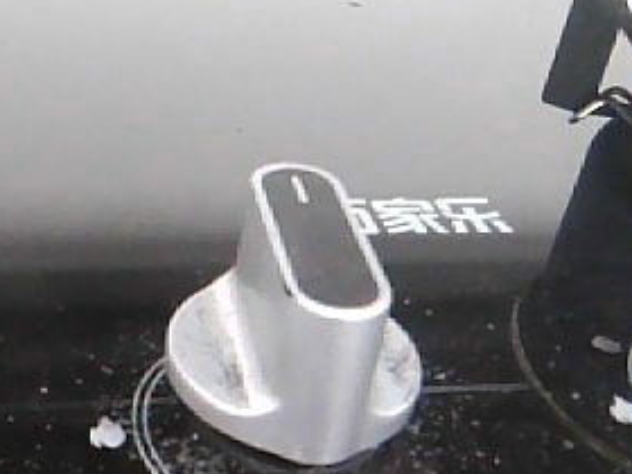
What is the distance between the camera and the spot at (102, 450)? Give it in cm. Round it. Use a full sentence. The spot at (102, 450) appears at a camera distance of 19 centimeters.
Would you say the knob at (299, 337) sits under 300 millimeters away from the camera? yep
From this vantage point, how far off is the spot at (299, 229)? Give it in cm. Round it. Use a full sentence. Along the camera's viewing axis, the spot at (299, 229) is 18 centimeters out.
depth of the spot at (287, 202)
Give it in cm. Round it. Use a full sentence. The range from the camera to the spot at (287, 202) is 19 centimeters.
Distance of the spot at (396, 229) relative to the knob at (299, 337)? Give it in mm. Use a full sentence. The segment joining the knob at (299, 337) and the spot at (396, 229) has a length of 103 millimeters.
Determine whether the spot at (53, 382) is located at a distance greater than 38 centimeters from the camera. nope
